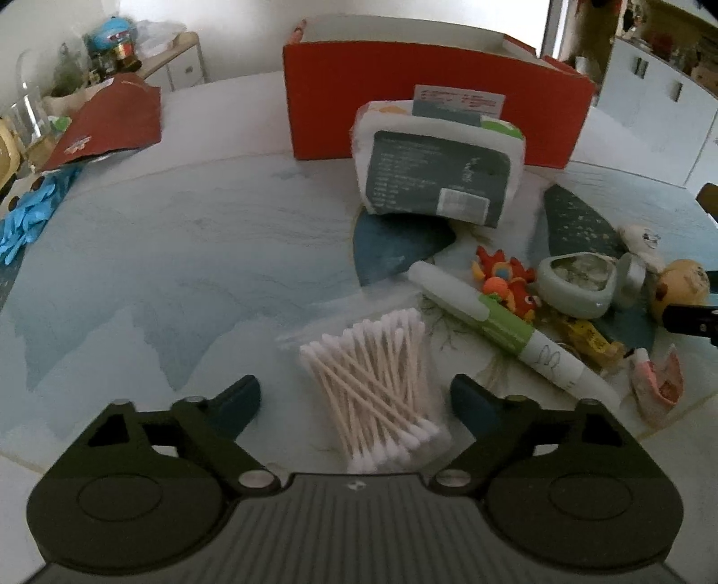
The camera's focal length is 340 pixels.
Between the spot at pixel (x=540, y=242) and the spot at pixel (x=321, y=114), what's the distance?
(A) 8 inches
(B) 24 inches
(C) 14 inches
A
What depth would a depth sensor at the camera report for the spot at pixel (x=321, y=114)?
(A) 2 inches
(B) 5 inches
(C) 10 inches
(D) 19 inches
C
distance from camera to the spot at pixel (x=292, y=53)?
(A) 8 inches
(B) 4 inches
A
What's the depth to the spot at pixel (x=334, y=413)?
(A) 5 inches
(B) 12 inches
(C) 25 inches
A
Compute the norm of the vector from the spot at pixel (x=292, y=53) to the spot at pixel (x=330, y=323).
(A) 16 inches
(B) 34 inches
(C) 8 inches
C
